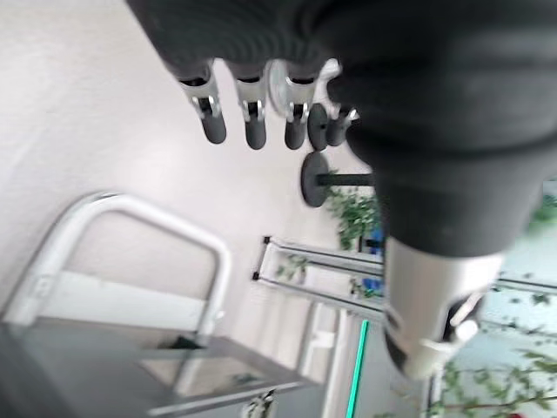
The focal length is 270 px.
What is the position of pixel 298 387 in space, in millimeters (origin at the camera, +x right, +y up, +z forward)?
(26, -310, 522)

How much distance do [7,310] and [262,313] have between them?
727 millimetres

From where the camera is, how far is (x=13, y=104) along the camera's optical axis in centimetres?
46.5

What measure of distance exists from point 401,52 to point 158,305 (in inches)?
29.51

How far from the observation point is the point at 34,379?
0.956ft

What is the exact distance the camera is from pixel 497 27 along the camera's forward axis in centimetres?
4.2

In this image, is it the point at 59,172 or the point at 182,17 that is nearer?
the point at 182,17

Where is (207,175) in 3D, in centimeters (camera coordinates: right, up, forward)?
(-22.9, 14.6, 81.0)

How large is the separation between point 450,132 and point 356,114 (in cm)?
2.3

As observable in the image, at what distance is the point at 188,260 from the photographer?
75.8 centimetres

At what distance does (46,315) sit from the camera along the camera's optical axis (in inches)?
19.65

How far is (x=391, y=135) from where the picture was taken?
0.192 ft

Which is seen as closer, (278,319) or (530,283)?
(530,283)

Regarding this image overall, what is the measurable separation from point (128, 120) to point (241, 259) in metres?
0.52

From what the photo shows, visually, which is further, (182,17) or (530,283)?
(530,283)

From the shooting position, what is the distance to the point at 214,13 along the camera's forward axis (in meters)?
0.06

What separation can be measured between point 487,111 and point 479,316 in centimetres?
5.2

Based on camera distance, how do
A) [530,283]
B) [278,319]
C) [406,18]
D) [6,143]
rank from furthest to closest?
[278,319]
[530,283]
[6,143]
[406,18]

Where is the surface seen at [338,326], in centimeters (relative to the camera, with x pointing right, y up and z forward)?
(29.4, -55.3, 147.1)

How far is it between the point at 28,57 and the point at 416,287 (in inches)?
28.02

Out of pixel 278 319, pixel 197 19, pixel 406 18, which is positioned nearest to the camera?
pixel 406 18

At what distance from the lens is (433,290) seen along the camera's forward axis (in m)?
0.07

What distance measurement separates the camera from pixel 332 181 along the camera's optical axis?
50.44 inches
